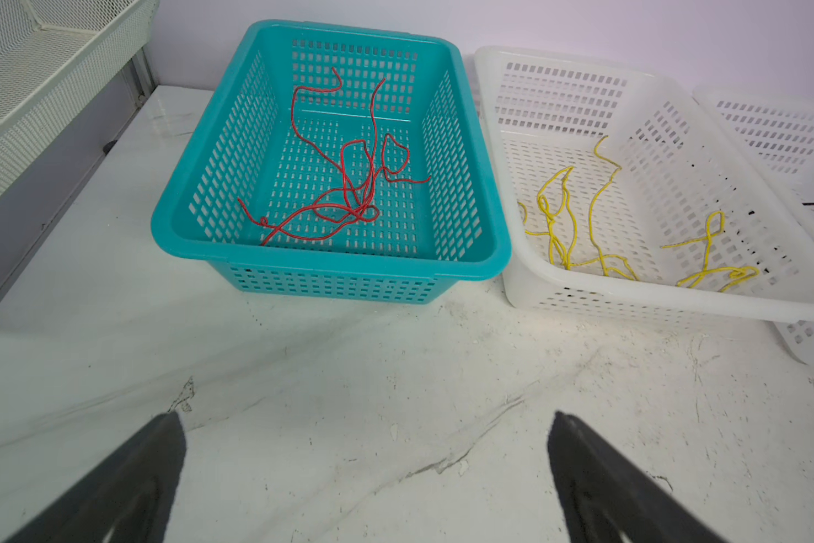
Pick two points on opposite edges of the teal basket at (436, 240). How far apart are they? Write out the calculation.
Actual size ≈ 26.0 cm
Edge pixels: (185, 150), (492, 173)
Apparent size = √((492 − 185)² + (173 − 150)²) = 308 px
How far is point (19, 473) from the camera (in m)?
0.251
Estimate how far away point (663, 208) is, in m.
0.436
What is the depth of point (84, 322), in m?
0.318
